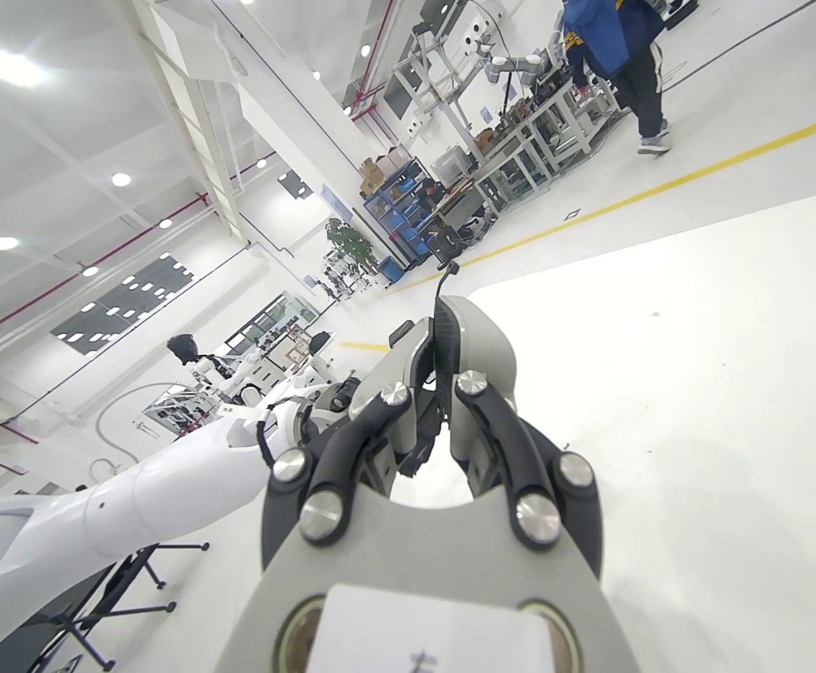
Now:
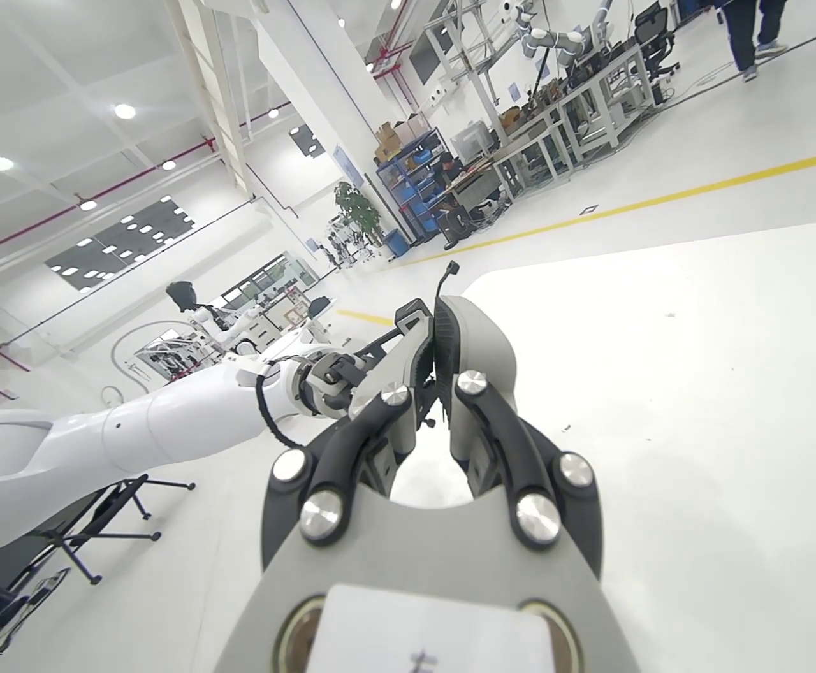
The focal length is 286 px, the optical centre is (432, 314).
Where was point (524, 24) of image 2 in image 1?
[484, 54]
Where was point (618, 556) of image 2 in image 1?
[636, 590]
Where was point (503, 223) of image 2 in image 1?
[492, 237]
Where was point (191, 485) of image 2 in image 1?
[205, 546]
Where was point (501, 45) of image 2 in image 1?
[466, 75]
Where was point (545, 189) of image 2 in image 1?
[527, 200]
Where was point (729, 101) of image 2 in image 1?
[690, 96]
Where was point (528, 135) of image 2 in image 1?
[504, 152]
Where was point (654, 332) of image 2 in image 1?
[644, 331]
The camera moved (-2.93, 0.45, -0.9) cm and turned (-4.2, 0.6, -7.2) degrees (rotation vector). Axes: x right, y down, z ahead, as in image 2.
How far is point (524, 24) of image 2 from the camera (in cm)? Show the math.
In image 1: (484, 54)
Lens distortion: small
Corrected for the turn = (484, 54) rotated by (4.2, -0.6, 7.2) degrees = (520, 23)
Disparity in x = 520 - 524 = -4 px, too small to triangulate
Depth by eye ≈ 285.8 cm
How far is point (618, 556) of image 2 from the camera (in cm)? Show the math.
In image 1: (636, 590)
Lens distortion: small
Corrected for the turn = (636, 590) rotated by (4.2, -0.6, 7.2) degrees = (586, 571)
Disparity in x = 586 - 618 = -32 px
Pixels from centre = 586 - 432 = 154 px
Depth = (focal length * move right - pixels from centre * move ahead) / disparity = (286 * (-2.93) - 154 * (-0.9)) / (-32) = (-837.98 - (-138.6)) / (-32) = -699.38 / (-32) = 21.9 cm
